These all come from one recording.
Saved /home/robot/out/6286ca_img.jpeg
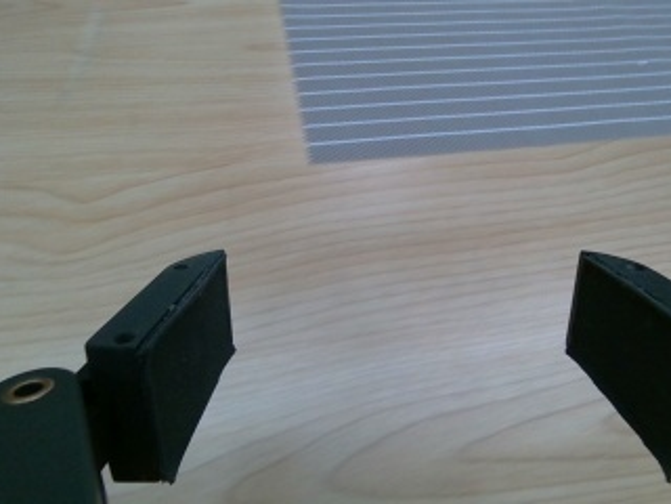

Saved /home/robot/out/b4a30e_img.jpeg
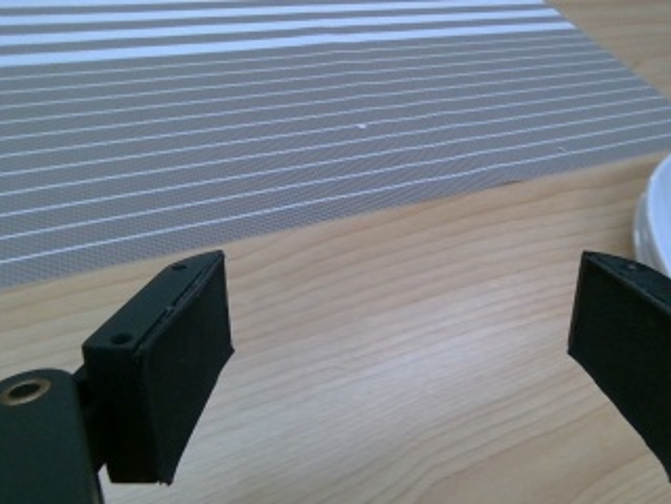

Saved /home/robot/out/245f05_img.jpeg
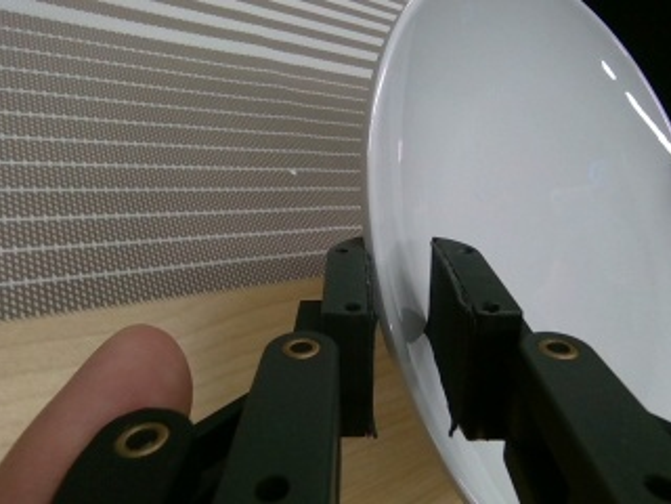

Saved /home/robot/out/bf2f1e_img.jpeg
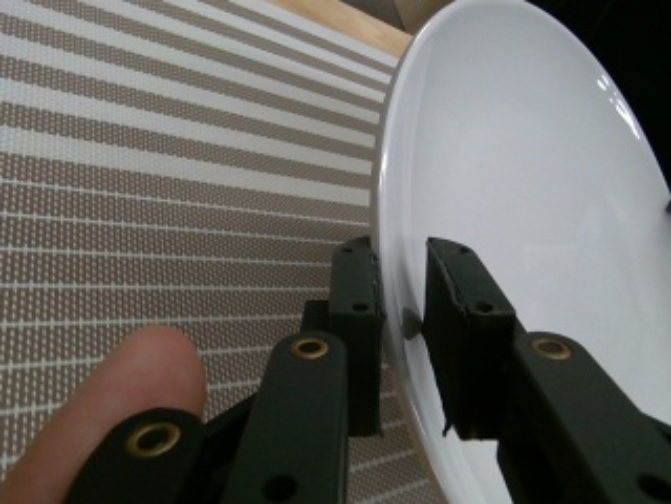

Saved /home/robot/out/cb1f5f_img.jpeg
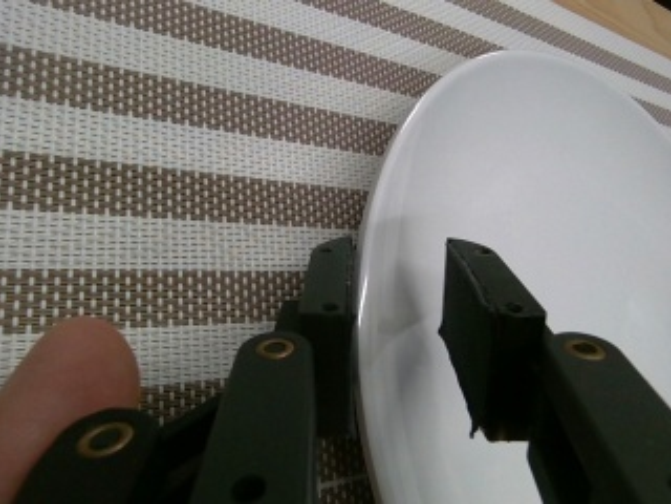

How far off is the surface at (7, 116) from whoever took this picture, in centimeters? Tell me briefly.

Close to 9.0 centimeters.

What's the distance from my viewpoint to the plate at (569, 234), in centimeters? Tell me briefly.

Maybe 16.1 centimeters.

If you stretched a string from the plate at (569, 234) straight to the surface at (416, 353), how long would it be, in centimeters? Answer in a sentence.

It comes to 9.5 centimeters.

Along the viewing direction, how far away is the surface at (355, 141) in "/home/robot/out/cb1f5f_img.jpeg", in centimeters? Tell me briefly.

Estimated at 12.8 centimeters.

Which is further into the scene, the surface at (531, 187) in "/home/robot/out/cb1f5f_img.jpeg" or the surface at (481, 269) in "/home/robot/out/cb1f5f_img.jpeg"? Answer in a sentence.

The surface at (531, 187) in "/home/robot/out/cb1f5f_img.jpeg" is the more distant one.

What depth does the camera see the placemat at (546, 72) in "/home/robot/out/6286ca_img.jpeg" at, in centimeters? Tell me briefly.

Somewhere near 25.6 centimeters.

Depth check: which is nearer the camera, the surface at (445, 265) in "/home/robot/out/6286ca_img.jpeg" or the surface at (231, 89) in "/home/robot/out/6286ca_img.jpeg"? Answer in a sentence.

The surface at (445, 265) in "/home/robot/out/6286ca_img.jpeg" is the nearer one.

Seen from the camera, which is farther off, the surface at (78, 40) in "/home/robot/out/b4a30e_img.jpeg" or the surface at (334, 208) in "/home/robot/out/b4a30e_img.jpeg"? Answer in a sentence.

The surface at (78, 40) in "/home/robot/out/b4a30e_img.jpeg" is further away.

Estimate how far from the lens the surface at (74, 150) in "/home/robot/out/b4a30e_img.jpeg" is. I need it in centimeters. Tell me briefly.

Maybe 22.3 centimeters.

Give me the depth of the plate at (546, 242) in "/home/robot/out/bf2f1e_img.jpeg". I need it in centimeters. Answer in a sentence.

It's about 18.9 centimeters away.

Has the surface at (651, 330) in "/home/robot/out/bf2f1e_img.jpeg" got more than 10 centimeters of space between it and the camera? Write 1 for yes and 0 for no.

1

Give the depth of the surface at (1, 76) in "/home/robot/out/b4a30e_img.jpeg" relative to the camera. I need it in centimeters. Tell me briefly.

Estimated at 25.1 centimeters.

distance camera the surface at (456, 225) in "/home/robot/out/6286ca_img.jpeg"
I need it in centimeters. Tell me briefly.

18.8 centimeters, roughly.

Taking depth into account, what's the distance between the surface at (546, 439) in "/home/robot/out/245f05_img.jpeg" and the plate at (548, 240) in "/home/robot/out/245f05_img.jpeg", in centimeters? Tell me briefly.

Straight line: 14.4 centimeters.

